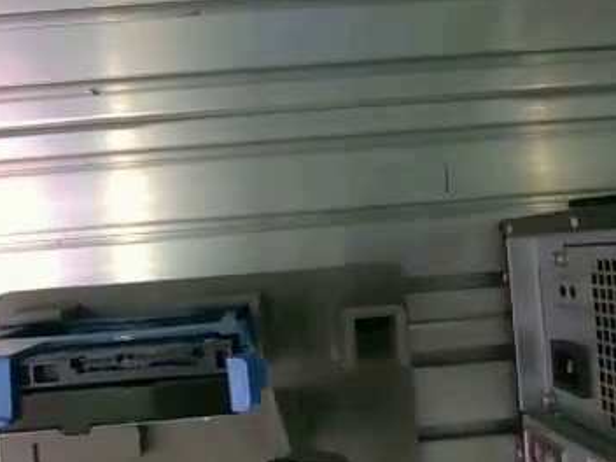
**Which one is more in the foreground, the spot at <132, 363> or the spot at <506, 88>? Use a full sentence.**
Out of the spot at <132, 363> and the spot at <506, 88>, closest to the camera is the spot at <132, 363>.

**please estimate depth for the spot at <328, 259>
Use a full sentence.**
The camera's distance to the spot at <328, 259> comes out to 37.4 cm.

**Please compute the straight-line distance between the spot at <130, 429> and the spot at <328, 259>. Use a full sentence.**
In the real scene, the spot at <130, 429> and the spot at <328, 259> are separated by 13.4 cm, point to point.

**Estimate how far from the lens the spot at <419, 331> is. Use a full sentence.**
The camera's distance to the spot at <419, 331> comes out to 37.8 cm.

